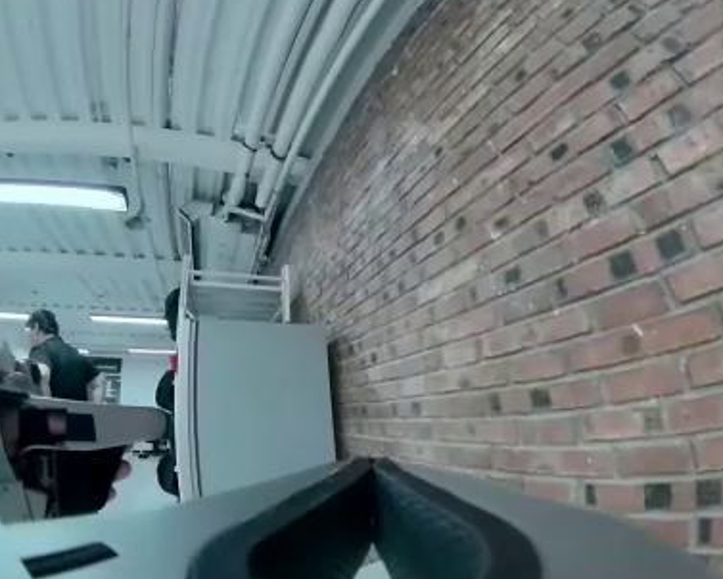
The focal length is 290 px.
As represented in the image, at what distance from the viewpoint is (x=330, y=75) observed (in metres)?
1.116

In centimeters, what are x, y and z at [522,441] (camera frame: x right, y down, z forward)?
(30.4, 28.3, 45.4)

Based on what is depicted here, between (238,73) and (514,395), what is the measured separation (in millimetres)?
1971

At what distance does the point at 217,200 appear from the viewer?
239.4 cm

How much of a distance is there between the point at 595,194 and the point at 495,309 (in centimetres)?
28.4

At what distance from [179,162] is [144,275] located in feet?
7.008

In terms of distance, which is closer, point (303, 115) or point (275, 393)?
point (275, 393)

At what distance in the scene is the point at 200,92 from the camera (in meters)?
1.469

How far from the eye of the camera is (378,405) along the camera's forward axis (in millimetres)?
889

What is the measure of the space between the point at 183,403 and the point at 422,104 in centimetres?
121.3

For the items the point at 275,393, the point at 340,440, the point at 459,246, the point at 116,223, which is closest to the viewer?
the point at 459,246

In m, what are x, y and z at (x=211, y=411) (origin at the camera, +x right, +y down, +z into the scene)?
(-0.495, 0.390, 0.841)

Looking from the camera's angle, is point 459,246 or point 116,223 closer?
point 459,246

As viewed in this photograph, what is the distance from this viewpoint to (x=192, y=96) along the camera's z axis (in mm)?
1485

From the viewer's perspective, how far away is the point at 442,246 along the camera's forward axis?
0.713 m

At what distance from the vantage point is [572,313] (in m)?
0.415

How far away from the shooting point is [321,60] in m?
1.054

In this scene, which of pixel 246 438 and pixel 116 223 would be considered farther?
pixel 116 223

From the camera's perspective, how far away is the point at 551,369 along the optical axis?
0.433 meters

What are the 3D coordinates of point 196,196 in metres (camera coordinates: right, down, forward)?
(-1.444, -0.835, 2.336)

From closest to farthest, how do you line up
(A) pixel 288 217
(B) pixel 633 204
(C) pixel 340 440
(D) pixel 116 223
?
1. (B) pixel 633 204
2. (C) pixel 340 440
3. (A) pixel 288 217
4. (D) pixel 116 223

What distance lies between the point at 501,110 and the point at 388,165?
1.527ft

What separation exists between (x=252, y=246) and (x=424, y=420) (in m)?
2.257
